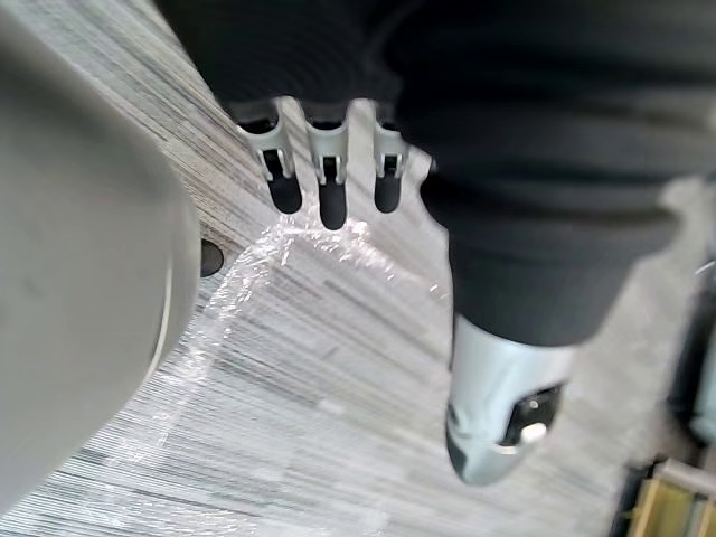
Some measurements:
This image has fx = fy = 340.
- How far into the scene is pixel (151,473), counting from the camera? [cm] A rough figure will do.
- I'd estimate 50 cm.
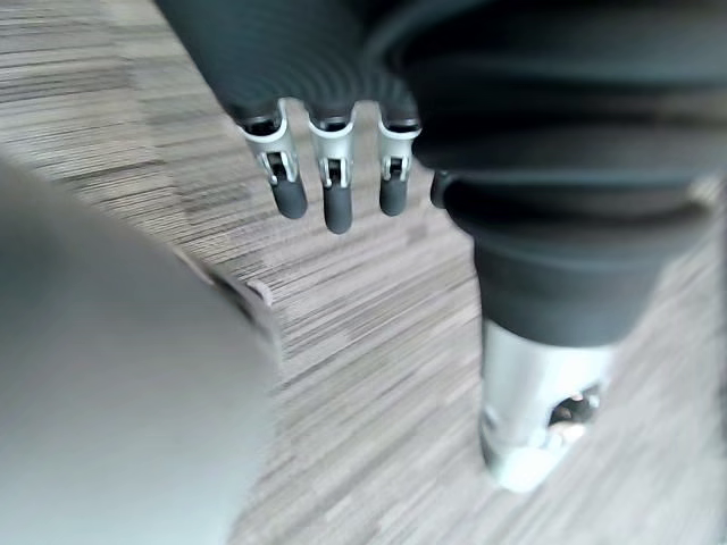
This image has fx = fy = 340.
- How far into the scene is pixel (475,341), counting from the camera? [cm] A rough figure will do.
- I'd estimate 92 cm.
